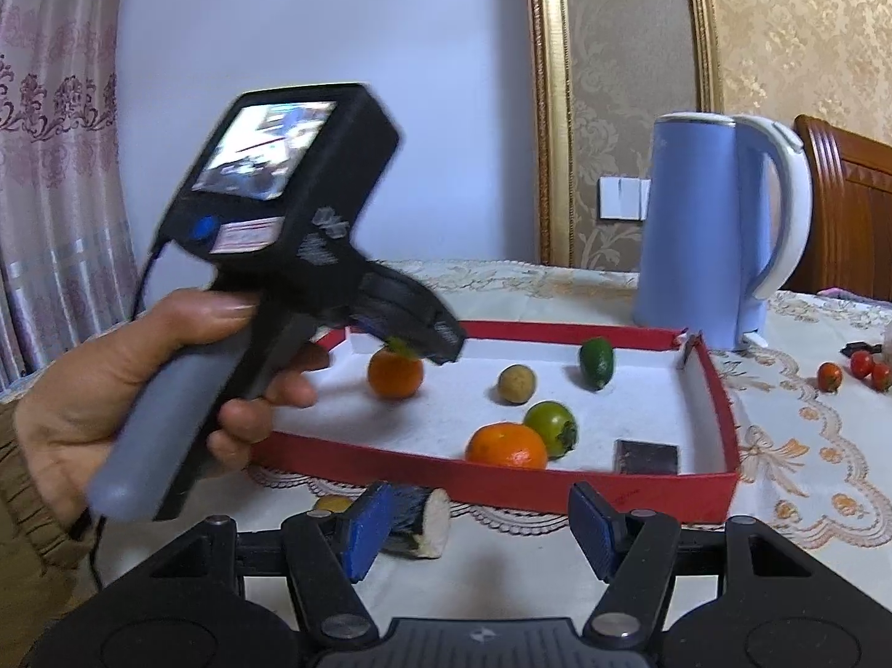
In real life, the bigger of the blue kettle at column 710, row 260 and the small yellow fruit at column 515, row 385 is the blue kettle.
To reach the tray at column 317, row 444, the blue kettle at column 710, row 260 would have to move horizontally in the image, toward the left.
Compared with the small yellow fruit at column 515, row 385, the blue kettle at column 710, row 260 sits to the right in the photo.
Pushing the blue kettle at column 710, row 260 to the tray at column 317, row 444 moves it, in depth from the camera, closer
